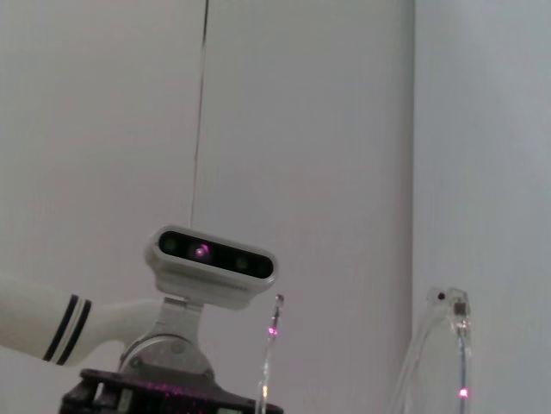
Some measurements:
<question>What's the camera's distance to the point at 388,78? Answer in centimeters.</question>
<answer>I'd estimate 87 cm.</answer>
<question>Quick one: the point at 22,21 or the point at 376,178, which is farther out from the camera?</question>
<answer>It would be the point at 376,178.</answer>
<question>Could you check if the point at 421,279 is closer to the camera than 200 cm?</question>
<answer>yes</answer>
